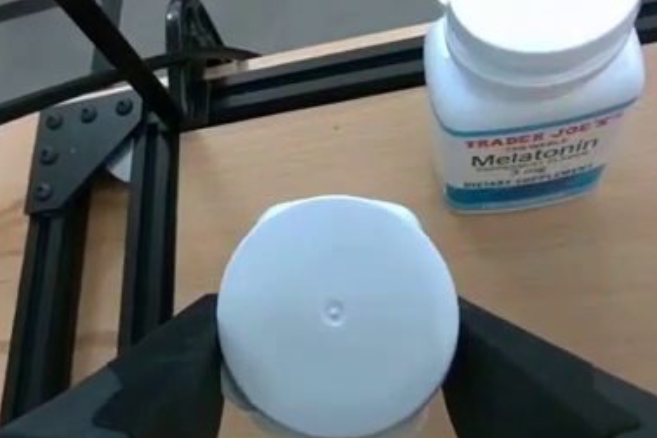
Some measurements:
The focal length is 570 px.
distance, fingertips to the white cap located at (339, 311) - 21 millimeters
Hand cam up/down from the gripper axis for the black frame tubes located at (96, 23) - up
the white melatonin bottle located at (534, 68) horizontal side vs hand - right
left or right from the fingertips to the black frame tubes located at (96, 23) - left
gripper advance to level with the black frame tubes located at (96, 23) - 93 millimeters
